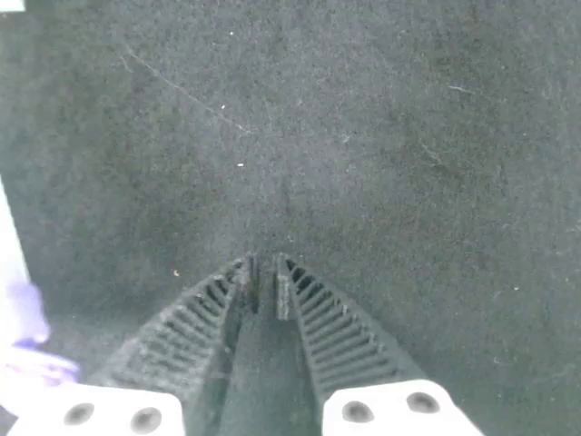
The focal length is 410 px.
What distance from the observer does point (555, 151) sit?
153 millimetres

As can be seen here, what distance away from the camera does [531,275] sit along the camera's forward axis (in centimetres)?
15.0

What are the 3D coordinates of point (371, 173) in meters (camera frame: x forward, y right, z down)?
(0.143, 0.030, -0.014)

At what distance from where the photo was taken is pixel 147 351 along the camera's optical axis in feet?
0.302

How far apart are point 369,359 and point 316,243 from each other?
5.4 cm

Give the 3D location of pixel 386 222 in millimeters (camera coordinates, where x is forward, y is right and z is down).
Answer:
(141, 34, 3)

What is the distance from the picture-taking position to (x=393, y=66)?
0.148 metres

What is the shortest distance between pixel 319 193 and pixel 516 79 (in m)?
0.086

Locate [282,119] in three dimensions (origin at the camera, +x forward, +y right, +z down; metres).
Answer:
(0.143, -0.001, -0.033)

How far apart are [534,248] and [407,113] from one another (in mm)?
69

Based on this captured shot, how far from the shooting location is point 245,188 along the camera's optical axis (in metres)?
0.138

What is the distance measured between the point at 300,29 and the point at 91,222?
0.320 ft

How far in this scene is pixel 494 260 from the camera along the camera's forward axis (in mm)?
148

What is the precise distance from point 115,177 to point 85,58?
1.67 inches

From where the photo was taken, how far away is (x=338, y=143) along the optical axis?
0.472 feet

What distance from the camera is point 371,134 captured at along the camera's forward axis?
0.147 metres

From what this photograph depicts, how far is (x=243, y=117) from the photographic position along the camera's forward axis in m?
0.142

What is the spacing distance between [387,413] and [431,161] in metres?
0.099
